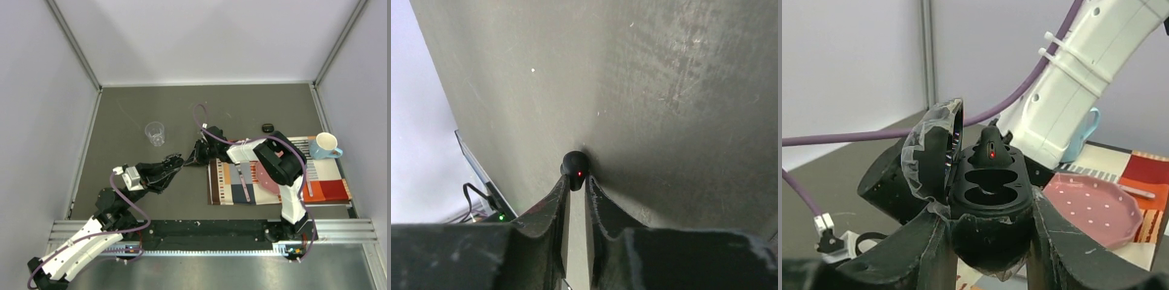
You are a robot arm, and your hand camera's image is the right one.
Query: Length of the straight line joining the spot at pixel (791, 106) and the black charging case at pixel (989, 197)?
Result: Measured point to point, the spot at pixel (791, 106) and the black charging case at pixel (989, 197) are 74.8 cm apart.
Query: Estimate depth: the black charging case at pixel (989, 197).
Result: The distance between the lens and the black charging case at pixel (989, 197) is 11.2 cm.
Query: The spot at pixel (1031, 264) further away than the spot at pixel (1053, 115)? Write 1 for yes and 0 for no.
Result: 0
Query: What is the distance between the spot at pixel (861, 38) and the spot at pixel (1053, 115), measured point to point?
Result: The estimated distance from the spot at pixel (1053, 115) to the spot at pixel (861, 38) is 65.6 cm.
Query: How far does the camera sit from the spot at pixel (791, 106)?
Result: The distance between the lens and the spot at pixel (791, 106) is 75.9 cm.
Query: what depth is the spot at pixel (815, 30) at
Result: The camera sees the spot at pixel (815, 30) at a depth of 76.4 cm.
Query: Not the pixel distance, the real one: how far is the spot at pixel (815, 30) from the spot at pixel (947, 266)?
Result: The actual distance between the spot at pixel (815, 30) and the spot at pixel (947, 266) is close to 77.5 cm.
Query: Figure out whether the spot at pixel (947, 266) or the spot at pixel (861, 38) is nearer the camera.
Result: In this photo, of the spot at pixel (861, 38) and the spot at pixel (947, 266), the one closer to the camera is the spot at pixel (947, 266).
